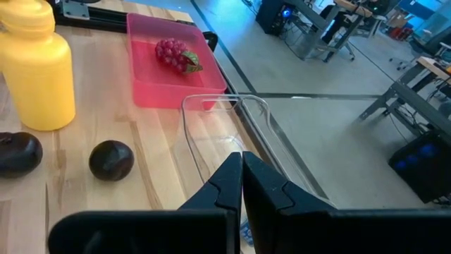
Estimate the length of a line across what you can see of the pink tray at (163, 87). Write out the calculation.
True size ≈ 19.2 cm
Opposite edges: (130, 62), (213, 56)
Apparent size = √((213 - 130)² + (62 - 56)²) = 83 px
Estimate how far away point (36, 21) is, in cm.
25.0
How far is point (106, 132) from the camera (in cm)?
38.1
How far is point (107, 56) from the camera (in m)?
0.507
